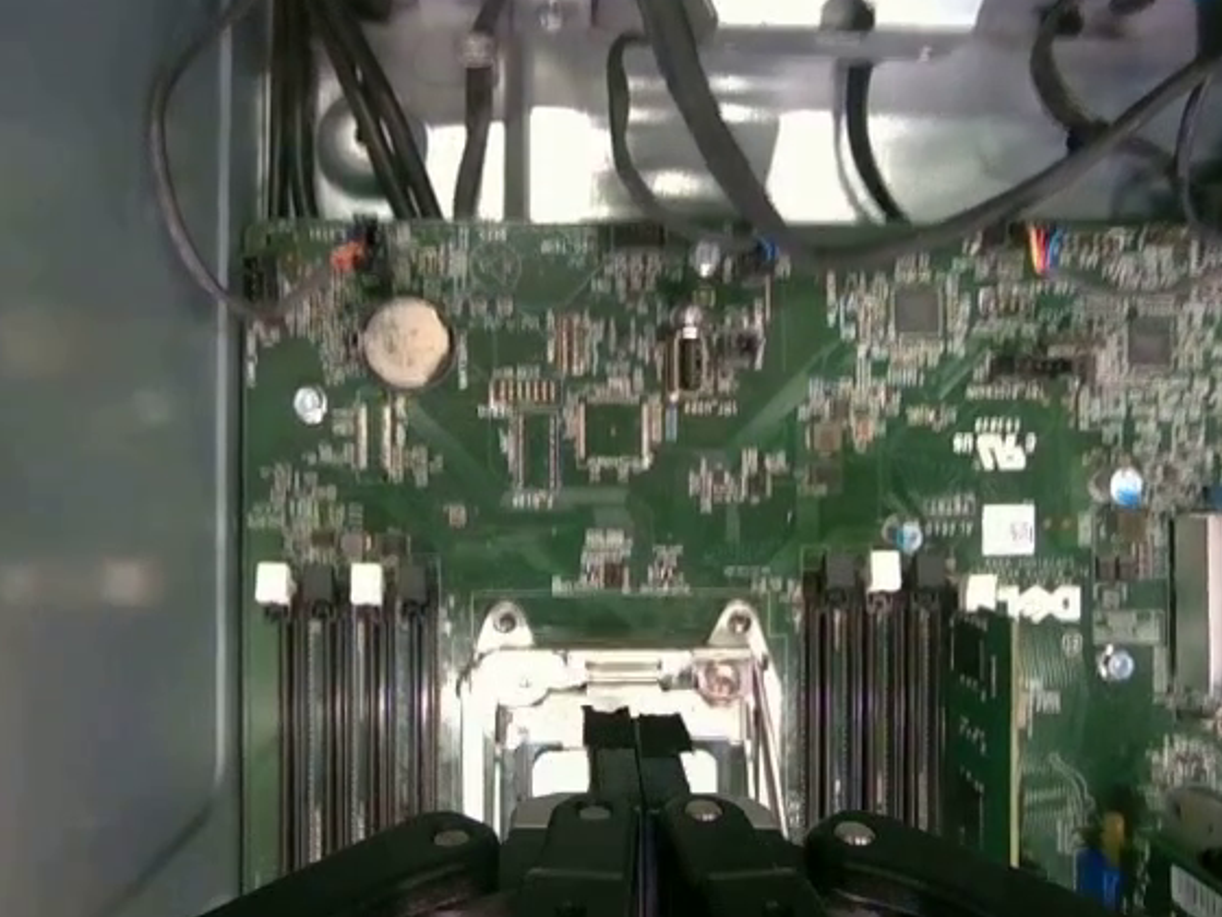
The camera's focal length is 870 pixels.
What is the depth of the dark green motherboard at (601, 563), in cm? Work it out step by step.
Actual size ~ 23.1 cm
Edges: (242, 562), (1217, 565)
Size in pixels = sqrt((1217 - 242)**2 + (565 - 562)**2) = 975 px
Distance from the camera = focal length * actual size / size in pixels = 870 * 23.1 / 975 = 20.6 cm
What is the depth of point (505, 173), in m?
0.224
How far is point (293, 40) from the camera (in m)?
0.222
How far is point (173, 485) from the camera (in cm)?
17.7
